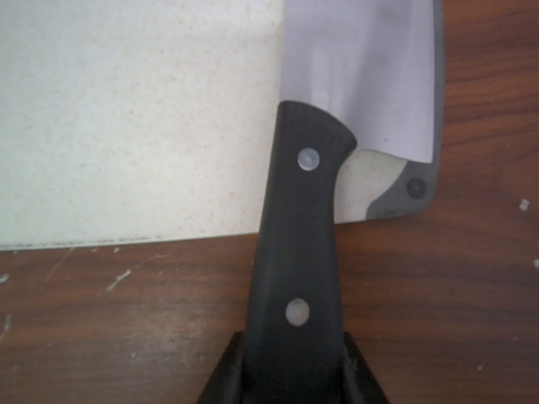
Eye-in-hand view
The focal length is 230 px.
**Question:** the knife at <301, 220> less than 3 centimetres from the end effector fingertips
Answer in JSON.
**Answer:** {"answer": false}

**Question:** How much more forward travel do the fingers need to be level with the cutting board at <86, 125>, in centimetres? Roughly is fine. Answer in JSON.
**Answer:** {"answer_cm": 4}

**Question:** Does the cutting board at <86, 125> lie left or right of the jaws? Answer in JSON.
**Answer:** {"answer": "left"}

